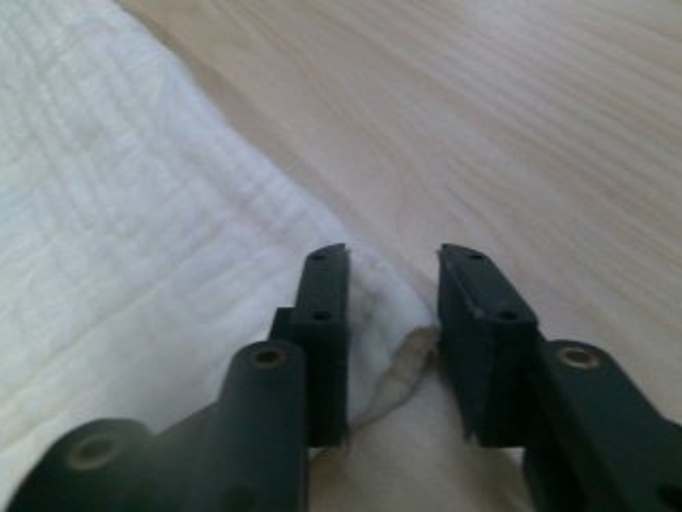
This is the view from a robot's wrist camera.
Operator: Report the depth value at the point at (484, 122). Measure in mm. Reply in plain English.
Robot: The depth of the point at (484, 122) is 140 mm.
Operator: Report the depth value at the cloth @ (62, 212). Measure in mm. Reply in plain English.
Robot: The depth of the cloth @ (62, 212) is 132 mm.
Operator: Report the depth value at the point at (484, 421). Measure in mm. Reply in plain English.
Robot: The depth of the point at (484, 421) is 71 mm.
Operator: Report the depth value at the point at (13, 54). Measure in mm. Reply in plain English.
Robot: The depth of the point at (13, 54) is 186 mm.
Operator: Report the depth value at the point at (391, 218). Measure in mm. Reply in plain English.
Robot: The depth of the point at (391, 218) is 128 mm.
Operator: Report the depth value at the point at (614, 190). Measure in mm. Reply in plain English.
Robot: The depth of the point at (614, 190) is 122 mm.
